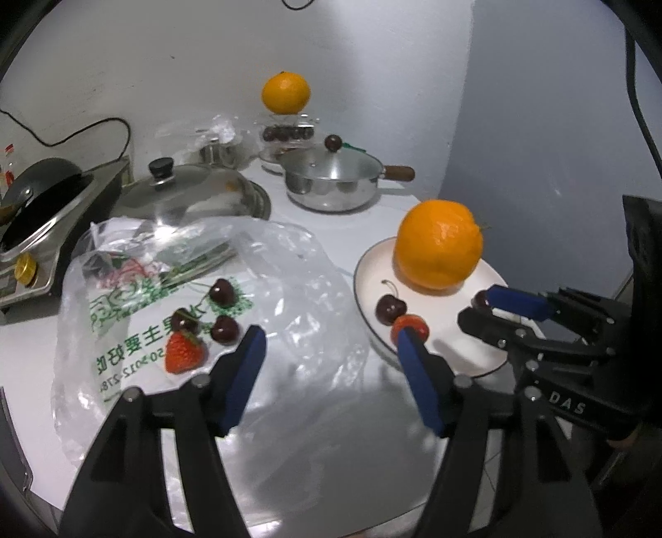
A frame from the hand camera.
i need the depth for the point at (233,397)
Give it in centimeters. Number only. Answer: 7.5
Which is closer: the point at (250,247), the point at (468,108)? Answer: point at (250,247)
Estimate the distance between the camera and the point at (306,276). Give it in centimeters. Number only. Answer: 20.9
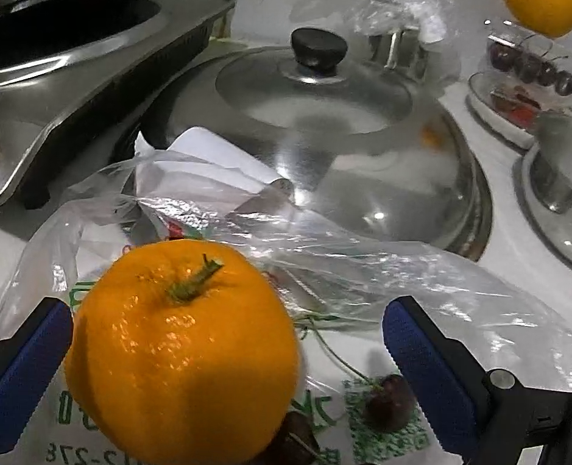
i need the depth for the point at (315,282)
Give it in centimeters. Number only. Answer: 17.2
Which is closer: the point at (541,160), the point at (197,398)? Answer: point at (197,398)
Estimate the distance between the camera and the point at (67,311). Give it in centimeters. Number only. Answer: 10.0
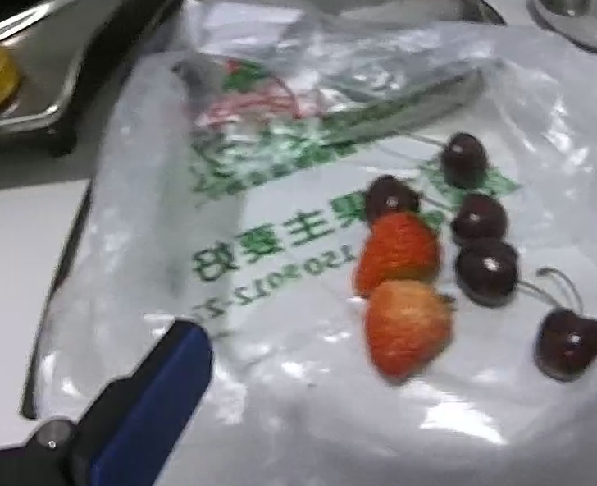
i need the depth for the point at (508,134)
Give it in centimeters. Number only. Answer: 26.0
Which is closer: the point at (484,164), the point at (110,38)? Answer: point at (484,164)
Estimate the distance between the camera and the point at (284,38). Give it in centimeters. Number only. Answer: 25.9
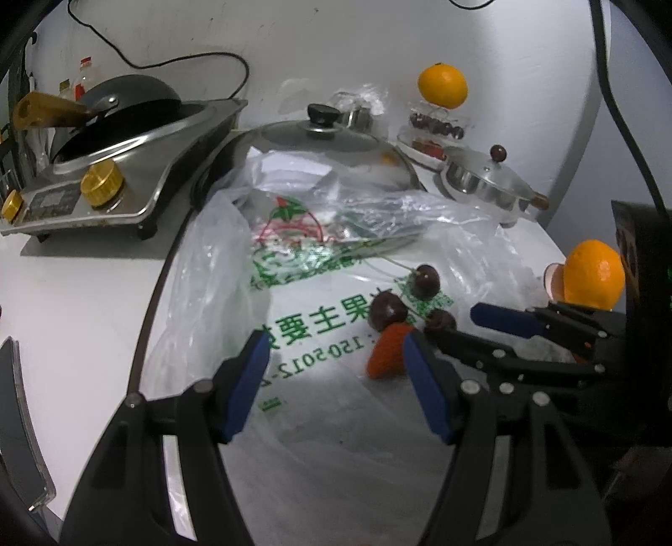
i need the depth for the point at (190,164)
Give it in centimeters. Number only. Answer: 25.4
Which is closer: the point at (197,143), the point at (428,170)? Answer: point at (197,143)
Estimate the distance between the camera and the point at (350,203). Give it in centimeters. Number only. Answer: 20.0
